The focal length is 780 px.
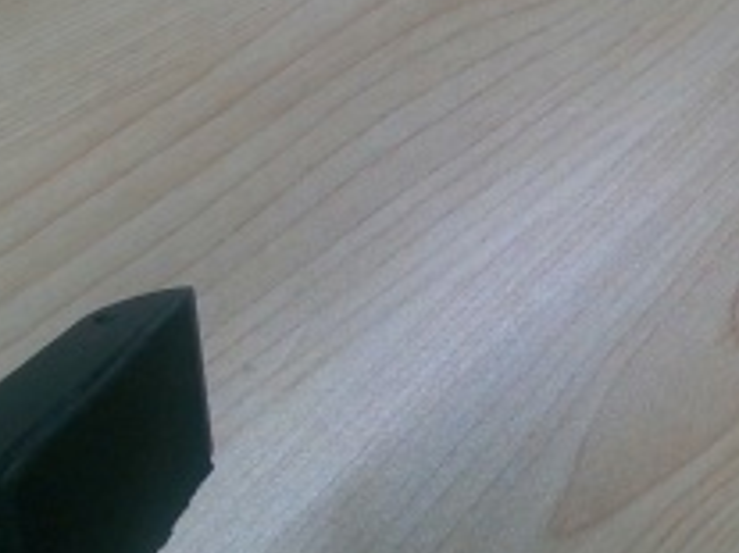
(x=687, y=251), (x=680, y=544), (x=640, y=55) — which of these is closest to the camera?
(x=680, y=544)

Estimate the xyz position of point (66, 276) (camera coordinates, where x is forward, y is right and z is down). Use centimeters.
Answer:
(17.4, -6.3, 0.0)

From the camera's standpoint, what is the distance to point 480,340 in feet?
0.522

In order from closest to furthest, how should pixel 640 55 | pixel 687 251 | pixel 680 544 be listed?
pixel 680 544, pixel 687 251, pixel 640 55

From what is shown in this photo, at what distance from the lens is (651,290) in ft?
0.524

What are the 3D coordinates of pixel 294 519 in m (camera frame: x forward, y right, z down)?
(0.149, -0.014, 0.046)

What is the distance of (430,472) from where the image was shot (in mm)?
150

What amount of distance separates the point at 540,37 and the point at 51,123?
11.9cm

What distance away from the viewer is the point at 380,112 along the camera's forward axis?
0.184m

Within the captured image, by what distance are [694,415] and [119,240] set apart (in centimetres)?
12.7

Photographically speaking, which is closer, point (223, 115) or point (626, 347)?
point (626, 347)

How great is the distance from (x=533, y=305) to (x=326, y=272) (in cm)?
4.5

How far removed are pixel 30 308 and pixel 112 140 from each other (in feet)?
0.140

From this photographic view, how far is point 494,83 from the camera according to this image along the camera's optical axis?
185 mm

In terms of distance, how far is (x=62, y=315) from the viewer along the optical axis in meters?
0.170

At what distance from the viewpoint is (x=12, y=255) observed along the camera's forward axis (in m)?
0.177

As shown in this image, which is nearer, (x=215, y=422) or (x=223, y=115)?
(x=215, y=422)

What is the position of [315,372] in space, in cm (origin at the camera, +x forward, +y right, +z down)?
(16.0, -1.0, 2.0)

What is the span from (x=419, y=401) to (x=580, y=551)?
4.2 centimetres

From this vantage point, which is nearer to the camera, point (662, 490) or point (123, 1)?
point (662, 490)

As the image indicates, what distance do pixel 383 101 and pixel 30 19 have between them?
92 mm

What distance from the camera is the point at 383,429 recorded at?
0.154m

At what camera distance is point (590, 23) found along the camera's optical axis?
0.190 metres
